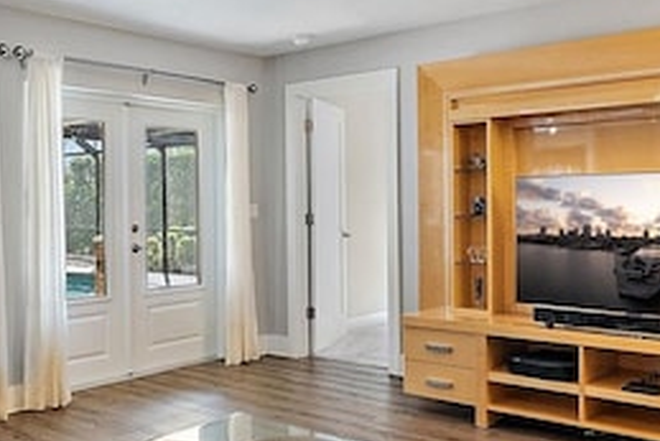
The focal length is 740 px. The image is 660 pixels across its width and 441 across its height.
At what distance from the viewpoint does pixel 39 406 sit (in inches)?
172

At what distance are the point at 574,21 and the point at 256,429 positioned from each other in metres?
3.12

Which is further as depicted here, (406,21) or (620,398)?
(406,21)

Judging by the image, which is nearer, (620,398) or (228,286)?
(620,398)

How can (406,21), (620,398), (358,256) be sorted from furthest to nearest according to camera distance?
1. (358,256)
2. (406,21)
3. (620,398)

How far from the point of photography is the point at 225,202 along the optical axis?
18.9 ft

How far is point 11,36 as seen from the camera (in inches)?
172

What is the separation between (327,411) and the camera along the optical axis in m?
4.42

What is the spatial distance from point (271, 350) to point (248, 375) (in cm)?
78

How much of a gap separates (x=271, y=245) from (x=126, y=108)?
1.69 metres

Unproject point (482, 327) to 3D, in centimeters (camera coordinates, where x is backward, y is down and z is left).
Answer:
(-421, 59, -82)

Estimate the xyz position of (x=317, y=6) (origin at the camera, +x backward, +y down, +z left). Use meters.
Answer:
(-4.55, -1.31, 0.10)

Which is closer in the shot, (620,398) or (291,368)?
(620,398)

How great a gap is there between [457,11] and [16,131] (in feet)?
9.39

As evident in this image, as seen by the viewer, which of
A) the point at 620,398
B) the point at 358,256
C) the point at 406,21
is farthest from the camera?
the point at 358,256

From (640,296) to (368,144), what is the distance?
3741 millimetres

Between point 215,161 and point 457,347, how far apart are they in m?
2.55

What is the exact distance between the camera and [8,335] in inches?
170

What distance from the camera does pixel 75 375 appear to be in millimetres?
4898

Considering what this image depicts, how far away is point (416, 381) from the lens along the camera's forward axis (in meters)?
4.45

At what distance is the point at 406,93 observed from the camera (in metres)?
5.31

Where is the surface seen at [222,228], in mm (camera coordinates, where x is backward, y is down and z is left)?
(-5831, 59, 873)

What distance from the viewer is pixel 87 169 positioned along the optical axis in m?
5.01
